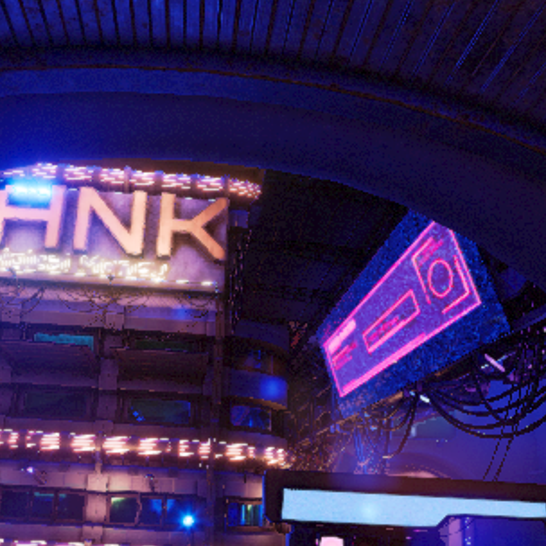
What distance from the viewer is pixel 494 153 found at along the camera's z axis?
705 cm

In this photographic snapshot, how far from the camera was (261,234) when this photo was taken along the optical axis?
2013 cm

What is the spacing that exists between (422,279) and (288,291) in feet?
30.0

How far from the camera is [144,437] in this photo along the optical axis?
25767mm

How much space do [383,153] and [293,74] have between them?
2.57 meters

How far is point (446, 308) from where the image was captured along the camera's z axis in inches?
626

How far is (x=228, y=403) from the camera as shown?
90.1 ft

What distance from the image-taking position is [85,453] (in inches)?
977

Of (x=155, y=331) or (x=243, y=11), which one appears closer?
(x=243, y=11)

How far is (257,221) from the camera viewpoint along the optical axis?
1927cm

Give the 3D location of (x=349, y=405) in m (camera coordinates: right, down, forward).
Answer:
(3.25, 5.91, 25.04)

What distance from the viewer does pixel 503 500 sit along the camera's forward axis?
10.0 meters

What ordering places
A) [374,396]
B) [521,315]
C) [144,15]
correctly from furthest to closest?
[374,396] → [521,315] → [144,15]

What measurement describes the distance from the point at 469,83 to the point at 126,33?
3696mm

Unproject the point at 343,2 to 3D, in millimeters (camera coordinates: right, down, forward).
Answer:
(644, -2561, 6044)

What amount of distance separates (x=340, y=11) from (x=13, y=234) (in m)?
25.3

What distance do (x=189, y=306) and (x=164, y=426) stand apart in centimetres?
606

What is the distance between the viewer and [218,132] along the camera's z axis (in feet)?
29.0

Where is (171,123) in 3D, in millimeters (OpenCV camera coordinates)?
(-1525, -2127, 8626)

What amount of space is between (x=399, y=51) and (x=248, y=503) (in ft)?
78.4

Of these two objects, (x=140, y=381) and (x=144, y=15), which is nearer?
(x=144, y=15)

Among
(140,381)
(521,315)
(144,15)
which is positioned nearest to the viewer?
(144,15)

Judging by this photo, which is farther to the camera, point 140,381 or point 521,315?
point 140,381
